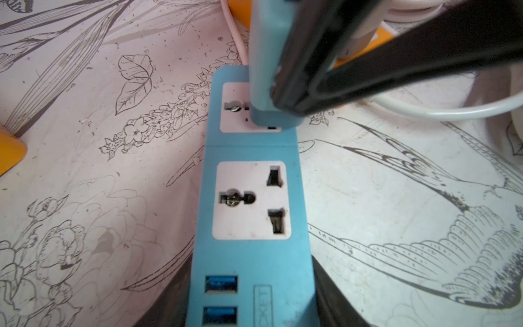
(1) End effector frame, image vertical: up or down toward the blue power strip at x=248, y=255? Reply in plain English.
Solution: I'd say up.
